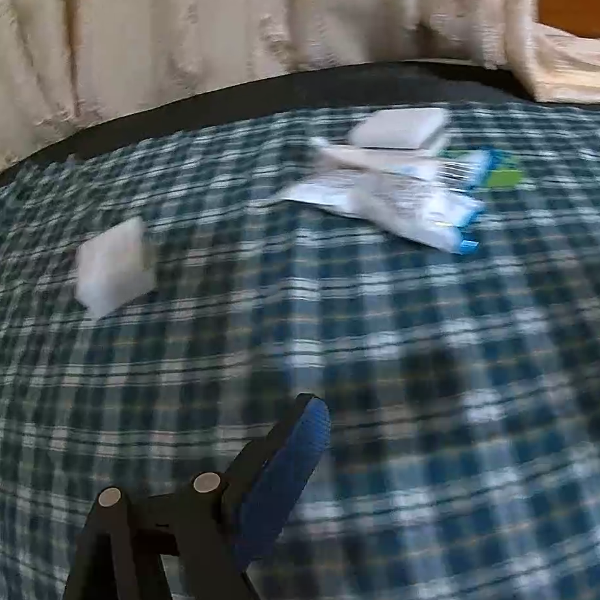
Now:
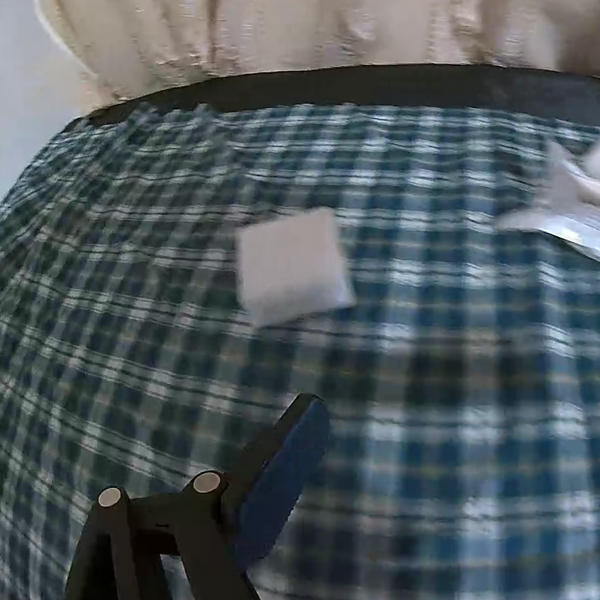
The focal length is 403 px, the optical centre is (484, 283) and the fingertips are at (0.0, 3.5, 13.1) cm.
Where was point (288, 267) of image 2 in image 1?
[104, 266]
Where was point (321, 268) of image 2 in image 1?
[125, 263]
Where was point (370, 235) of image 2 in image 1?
[176, 234]
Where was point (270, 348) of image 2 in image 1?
[103, 333]
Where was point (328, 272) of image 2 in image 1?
[131, 266]
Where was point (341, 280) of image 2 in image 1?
[143, 271]
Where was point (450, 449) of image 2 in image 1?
[212, 388]
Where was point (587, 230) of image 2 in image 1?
[330, 190]
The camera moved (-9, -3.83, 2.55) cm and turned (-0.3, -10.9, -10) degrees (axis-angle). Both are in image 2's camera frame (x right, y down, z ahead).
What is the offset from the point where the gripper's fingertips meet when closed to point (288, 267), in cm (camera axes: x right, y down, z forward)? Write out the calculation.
In image 1: (104, 266)
Lens distortion: too large to triangulate
Estimated depth ≈ 16.3 cm
Right of the camera ≈ -8.7 cm
Down from the camera ≈ -0.7 cm
From the fingertips = (right, down, depth) - fingertips = (-8.7, -0.7, 16.3) - (0.0, 3.5, 13.1) = (-8.7, -4.2, 3.2) cm
If I closed now, would that point be between the fingertips? no
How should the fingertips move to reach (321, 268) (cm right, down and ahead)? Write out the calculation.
In image 1: (125, 263)
Lens distortion: too large to triangulate
Estimated depth ≈ 16.7 cm
Right of the camera ≈ -7.2 cm
Down from the camera ≈ -0.7 cm
From the fingertips = (right, down, depth) - fingertips = (-7.2, -0.7, 16.7) - (0.0, 3.5, 13.1) = (-7.2, -4.2, 3.6) cm
If I closed now, would that point be between the fingertips? no
